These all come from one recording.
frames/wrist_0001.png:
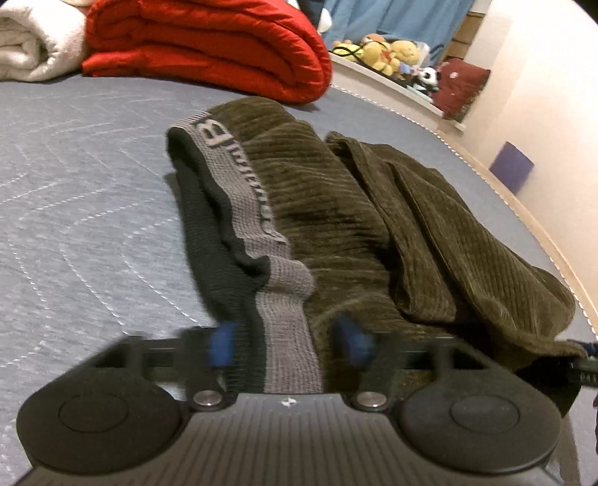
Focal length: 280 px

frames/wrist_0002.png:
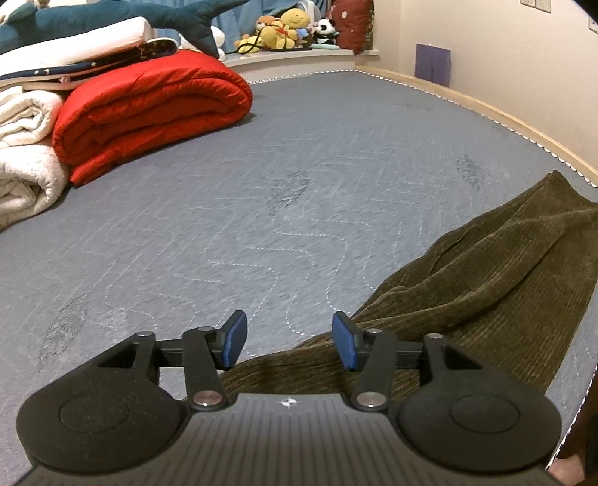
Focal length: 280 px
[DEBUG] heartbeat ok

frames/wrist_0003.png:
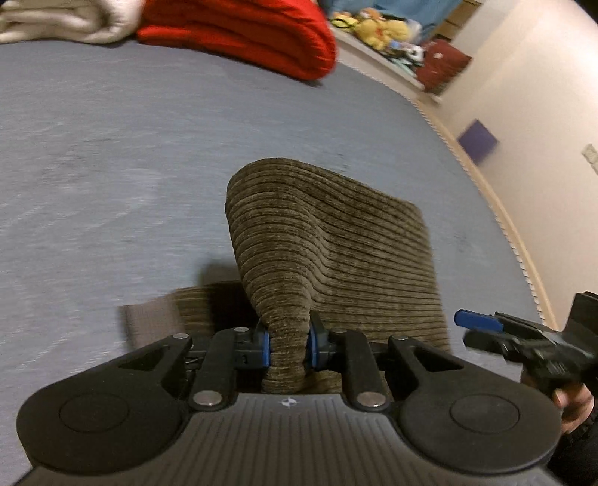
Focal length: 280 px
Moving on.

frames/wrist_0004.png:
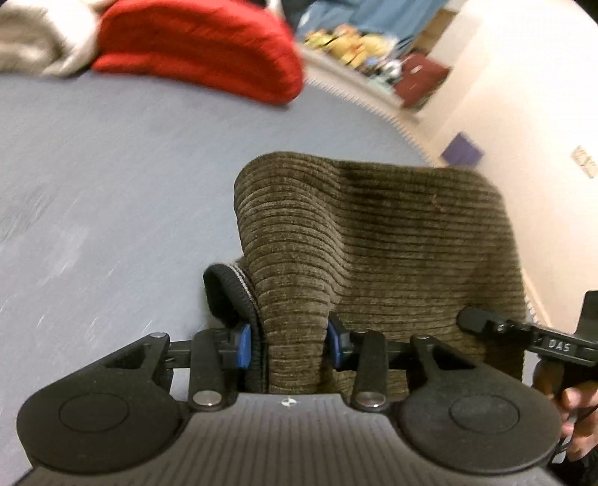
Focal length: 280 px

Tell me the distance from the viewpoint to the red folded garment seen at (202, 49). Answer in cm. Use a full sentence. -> In this image, the depth of the red folded garment seen at (202, 49) is roughly 53.2 centimeters.
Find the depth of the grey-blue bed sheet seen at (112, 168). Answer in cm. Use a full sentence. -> The grey-blue bed sheet seen at (112, 168) appears at a camera distance of 34.2 centimeters.
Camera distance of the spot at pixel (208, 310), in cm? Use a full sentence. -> The camera depth at the spot at pixel (208, 310) is 28.8 centimeters.
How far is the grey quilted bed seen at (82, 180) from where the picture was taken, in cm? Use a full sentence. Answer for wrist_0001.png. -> The grey quilted bed seen at (82, 180) is at a depth of 21.4 centimeters.
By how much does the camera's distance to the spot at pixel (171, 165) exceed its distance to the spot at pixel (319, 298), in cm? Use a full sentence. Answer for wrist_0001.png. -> With the spot at pixel (319, 298) set to zero depth, the spot at pixel (171, 165) sits at 9.3 centimeters.
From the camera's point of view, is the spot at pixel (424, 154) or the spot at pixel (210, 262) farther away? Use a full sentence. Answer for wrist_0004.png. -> Measured from the camera, the farther of the spot at pixel (210, 262) and the spot at pixel (424, 154) is the spot at pixel (424, 154).
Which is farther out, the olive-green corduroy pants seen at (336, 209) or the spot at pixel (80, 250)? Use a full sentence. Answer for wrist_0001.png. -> Of the two, the olive-green corduroy pants seen at (336, 209) and the spot at pixel (80, 250), the farther is the olive-green corduroy pants seen at (336, 209).
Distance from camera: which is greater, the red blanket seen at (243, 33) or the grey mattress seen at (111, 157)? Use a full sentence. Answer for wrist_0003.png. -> Between the red blanket seen at (243, 33) and the grey mattress seen at (111, 157), the more distant from the lens is the red blanket.
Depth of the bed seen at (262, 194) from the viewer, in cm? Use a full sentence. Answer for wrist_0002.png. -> Along the camera's viewing axis, the bed seen at (262, 194) is 48.7 centimeters out.
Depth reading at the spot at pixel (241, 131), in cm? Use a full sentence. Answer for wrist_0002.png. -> The distance between the lens and the spot at pixel (241, 131) is 72.6 centimeters.
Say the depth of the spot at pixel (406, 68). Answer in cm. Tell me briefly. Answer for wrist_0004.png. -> The depth of the spot at pixel (406, 68) is 132.2 centimeters.
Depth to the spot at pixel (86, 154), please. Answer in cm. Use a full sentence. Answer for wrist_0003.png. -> The distance between the lens and the spot at pixel (86, 154) is 28.5 centimeters.
